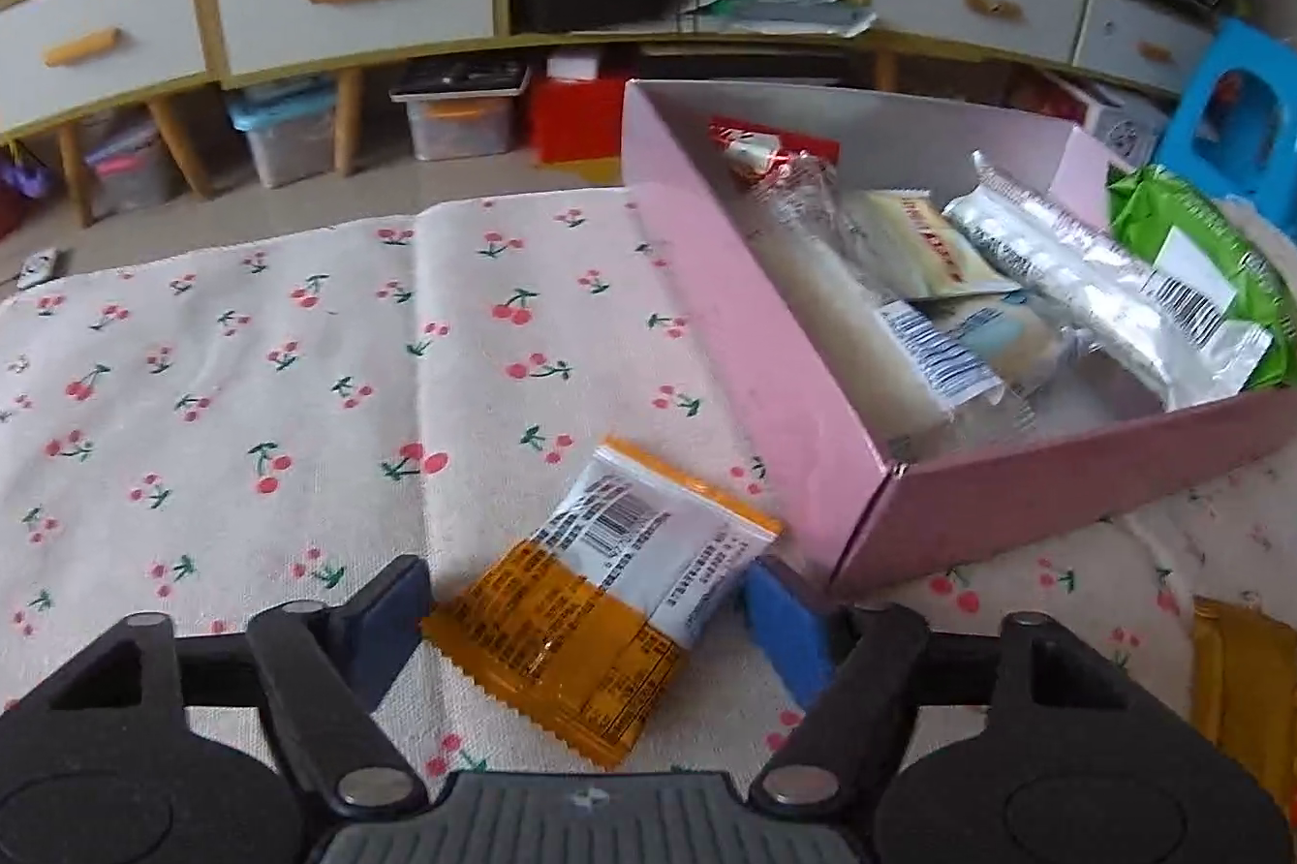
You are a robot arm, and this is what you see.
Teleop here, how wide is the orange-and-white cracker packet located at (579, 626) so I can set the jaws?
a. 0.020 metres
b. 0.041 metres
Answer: b
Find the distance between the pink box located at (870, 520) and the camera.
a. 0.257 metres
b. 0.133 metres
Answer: b
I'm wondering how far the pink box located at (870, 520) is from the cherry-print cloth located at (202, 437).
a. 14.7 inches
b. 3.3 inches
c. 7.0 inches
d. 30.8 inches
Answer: c
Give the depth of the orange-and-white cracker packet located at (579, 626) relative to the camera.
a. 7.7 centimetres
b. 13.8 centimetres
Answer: b
